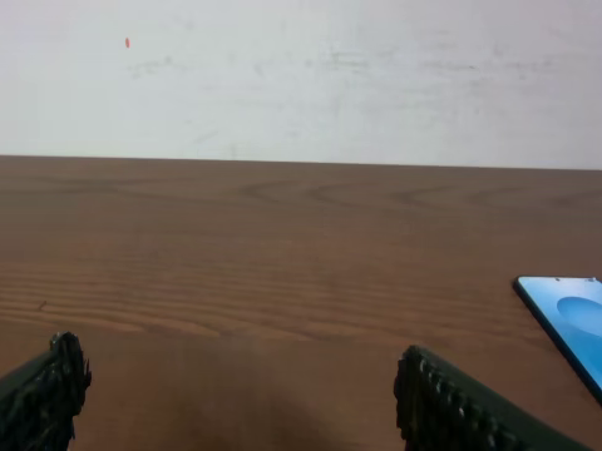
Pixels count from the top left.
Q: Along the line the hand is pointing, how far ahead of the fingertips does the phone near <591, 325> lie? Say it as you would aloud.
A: One hundred eighty millimetres
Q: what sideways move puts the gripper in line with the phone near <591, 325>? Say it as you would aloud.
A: Two hundred seventy-five millimetres to the right
